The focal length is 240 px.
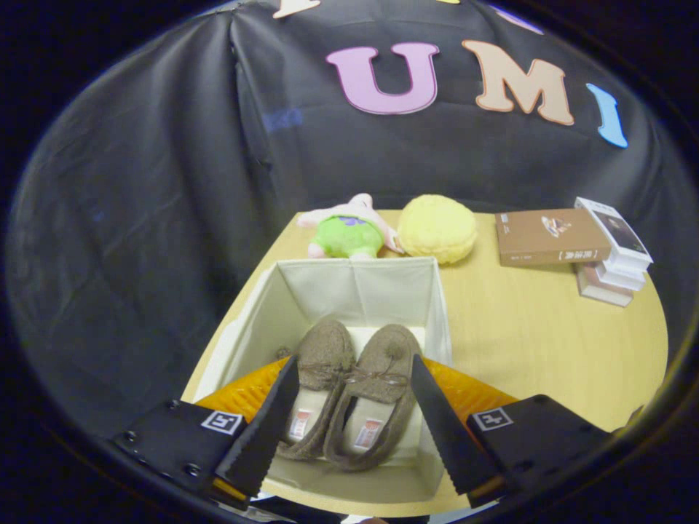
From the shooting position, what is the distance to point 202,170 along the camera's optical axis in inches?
22.79

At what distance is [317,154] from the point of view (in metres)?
0.703

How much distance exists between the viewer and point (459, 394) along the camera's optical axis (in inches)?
3.47

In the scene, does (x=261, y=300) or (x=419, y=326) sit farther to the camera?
(x=419, y=326)

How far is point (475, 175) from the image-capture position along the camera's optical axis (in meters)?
0.625

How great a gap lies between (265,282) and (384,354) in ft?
0.603

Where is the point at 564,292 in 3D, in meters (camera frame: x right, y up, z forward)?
(0.440, -0.065, 0.337)

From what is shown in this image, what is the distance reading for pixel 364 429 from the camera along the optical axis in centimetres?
22.5

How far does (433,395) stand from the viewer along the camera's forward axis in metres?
0.093

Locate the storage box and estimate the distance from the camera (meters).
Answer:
(354, 292), 0.309 meters

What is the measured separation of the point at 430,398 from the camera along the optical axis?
0.315ft

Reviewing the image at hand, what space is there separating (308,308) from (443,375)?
27.2cm

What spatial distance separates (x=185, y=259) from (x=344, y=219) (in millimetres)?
496

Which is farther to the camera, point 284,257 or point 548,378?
point 284,257

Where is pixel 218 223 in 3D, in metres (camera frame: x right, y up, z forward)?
(-0.433, 0.147, 0.695)

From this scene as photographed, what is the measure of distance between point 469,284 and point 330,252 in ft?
0.924

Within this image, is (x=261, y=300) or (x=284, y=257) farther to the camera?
(x=284, y=257)

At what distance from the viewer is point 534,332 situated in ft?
0.994
